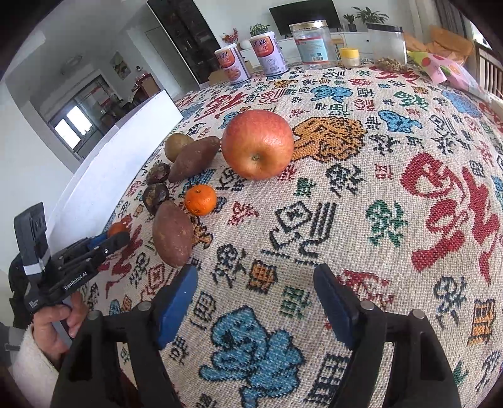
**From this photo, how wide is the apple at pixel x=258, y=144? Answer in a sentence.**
A grasp on the apple at pixel x=258, y=144 requires a jaw opening of about 6.5 centimetres.

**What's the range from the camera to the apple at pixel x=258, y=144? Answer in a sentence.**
The z-distance from the camera to the apple at pixel x=258, y=144 is 14.9 centimetres.

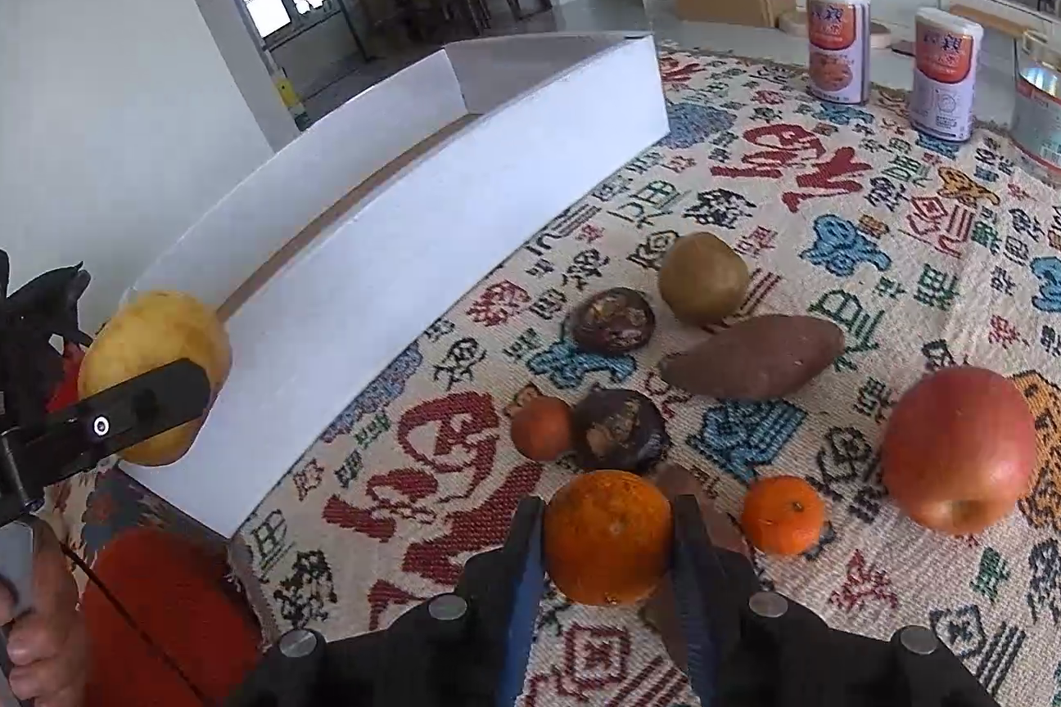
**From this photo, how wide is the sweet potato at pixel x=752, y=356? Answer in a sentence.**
A grasp on the sweet potato at pixel x=752, y=356 requires a jaw opening of about 3.8 centimetres.

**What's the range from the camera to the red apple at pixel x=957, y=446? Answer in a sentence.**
The z-distance from the camera to the red apple at pixel x=957, y=446 is 14.2 centimetres.

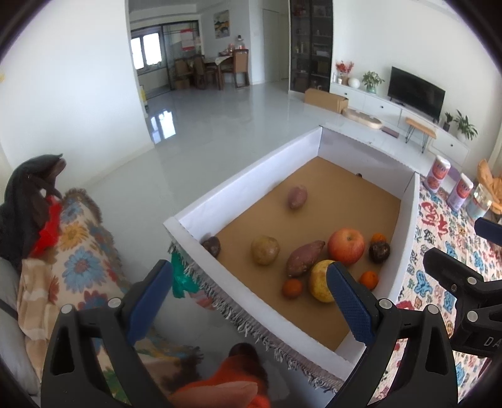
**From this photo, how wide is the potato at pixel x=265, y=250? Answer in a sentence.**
A grasp on the potato at pixel x=265, y=250 requires a jaw opening of about 4.7 centimetres.

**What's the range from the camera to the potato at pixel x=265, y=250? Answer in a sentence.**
The z-distance from the camera to the potato at pixel x=265, y=250 is 29.7 centimetres.

